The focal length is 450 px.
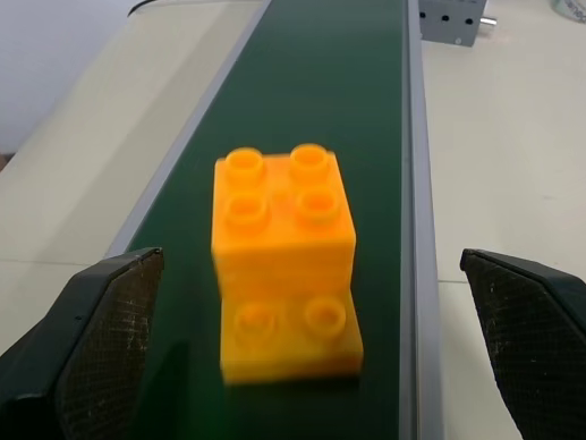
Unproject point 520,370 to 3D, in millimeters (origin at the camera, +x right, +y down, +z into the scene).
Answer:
(40, 26, 80)

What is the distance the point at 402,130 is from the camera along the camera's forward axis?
0.527 feet

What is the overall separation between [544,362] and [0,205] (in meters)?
0.278

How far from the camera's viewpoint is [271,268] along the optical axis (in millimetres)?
93

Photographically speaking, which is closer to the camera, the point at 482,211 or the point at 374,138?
the point at 374,138

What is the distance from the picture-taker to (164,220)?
13.0 centimetres

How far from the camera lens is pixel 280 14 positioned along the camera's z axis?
0.241m

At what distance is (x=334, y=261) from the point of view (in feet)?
0.303

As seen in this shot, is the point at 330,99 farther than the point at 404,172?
Yes

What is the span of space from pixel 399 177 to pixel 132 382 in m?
0.097

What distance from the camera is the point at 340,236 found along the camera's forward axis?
0.090 m

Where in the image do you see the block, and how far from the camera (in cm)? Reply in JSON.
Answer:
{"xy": [283, 259], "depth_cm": 9.2}

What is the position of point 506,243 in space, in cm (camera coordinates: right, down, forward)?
(10.5, 1.2, 22.4)

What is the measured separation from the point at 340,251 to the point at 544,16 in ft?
1.495

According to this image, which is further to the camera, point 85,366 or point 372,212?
point 372,212

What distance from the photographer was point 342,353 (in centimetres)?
9.3

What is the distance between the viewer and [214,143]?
0.157 metres

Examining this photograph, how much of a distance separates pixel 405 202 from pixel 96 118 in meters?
0.264
